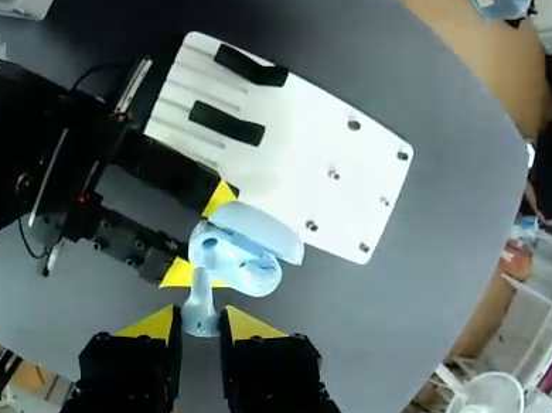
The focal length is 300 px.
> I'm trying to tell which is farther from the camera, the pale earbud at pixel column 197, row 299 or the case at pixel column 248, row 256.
case
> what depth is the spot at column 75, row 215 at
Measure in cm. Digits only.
12.4
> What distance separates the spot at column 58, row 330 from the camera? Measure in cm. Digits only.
28.2
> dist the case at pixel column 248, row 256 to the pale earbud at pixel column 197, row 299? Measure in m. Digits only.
0.040
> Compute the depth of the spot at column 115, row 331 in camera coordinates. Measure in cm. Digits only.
30.3
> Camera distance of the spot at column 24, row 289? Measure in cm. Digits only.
26.0
